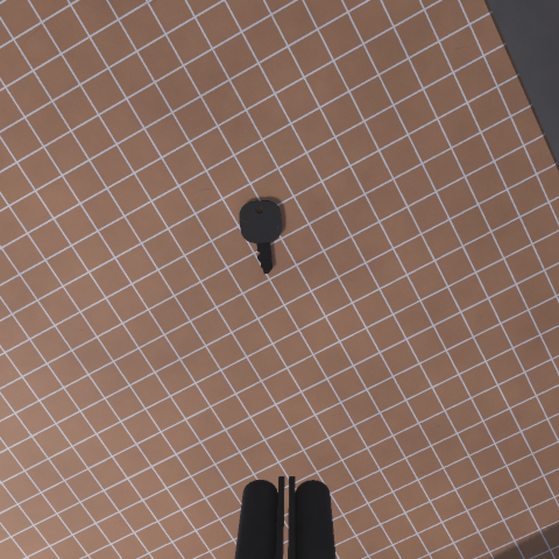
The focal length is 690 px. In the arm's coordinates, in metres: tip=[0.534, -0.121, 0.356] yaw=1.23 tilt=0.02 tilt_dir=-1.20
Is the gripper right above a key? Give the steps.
Key: at (261, 228)
Going straight down, the gripper lands at: (297, 240)
Offset right in the image ≈ -0.021 m
Offset up in the image ≈ 0.008 m
Image right, in the arm's axes = (cos(yaw), sin(yaw)) = (cos(1.23), sin(1.23)) = (0.334, 0.942)
Image up, in the arm's axes = (-sin(yaw), cos(yaw)) = (-0.942, 0.334)
Move = offset right * image right + offset up * image up = -0.021 * (0.334, 0.942) + 0.008 * (-0.942, 0.334) = (-0.015, -0.017) m
New position = tip + move = (0.534, -0.121) + (-0.015, -0.017) = (0.519, -0.138) m
Distance to move = sqrt((-0.015)^2 + (-0.017)^2) = 0.023 m
Lined up (within 0.02 m)? 0.023 >= 0.02, so no
